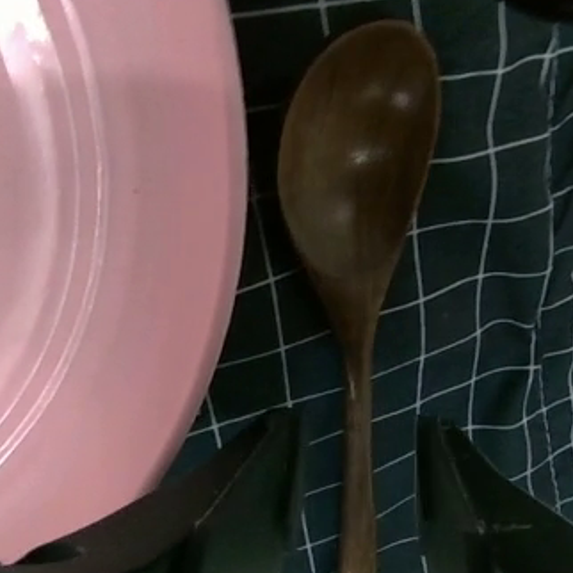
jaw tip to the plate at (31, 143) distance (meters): 0.081
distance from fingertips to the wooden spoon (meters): 0.063
